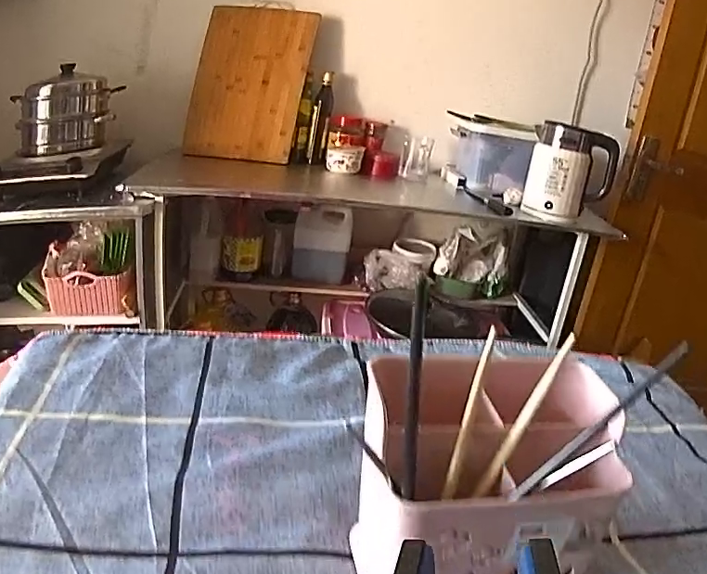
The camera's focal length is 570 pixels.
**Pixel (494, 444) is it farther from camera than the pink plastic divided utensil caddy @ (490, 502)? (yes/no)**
yes

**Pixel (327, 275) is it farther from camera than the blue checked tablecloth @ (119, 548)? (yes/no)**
yes

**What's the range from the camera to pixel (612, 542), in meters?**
0.377 meters

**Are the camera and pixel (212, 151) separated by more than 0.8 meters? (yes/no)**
yes

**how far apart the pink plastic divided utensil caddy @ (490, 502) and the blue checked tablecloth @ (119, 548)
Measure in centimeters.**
25.5 centimeters

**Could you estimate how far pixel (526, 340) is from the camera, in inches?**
62.2 inches

